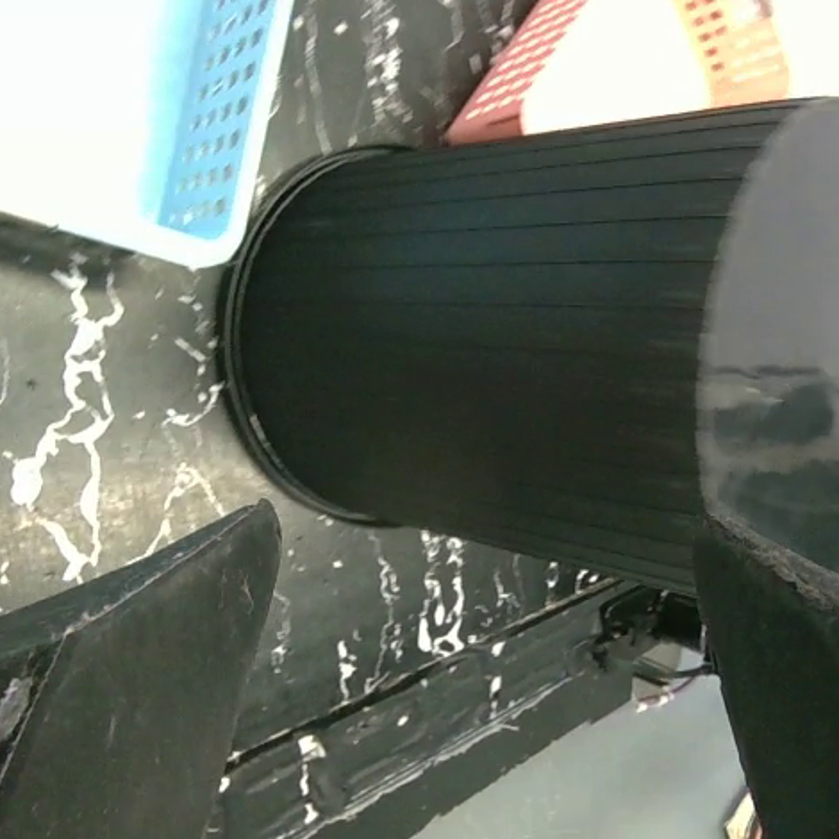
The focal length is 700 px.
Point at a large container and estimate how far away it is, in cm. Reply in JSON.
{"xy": [548, 347], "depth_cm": 22.9}
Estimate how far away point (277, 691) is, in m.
0.42
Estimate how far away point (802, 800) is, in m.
0.10
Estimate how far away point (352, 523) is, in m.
0.44
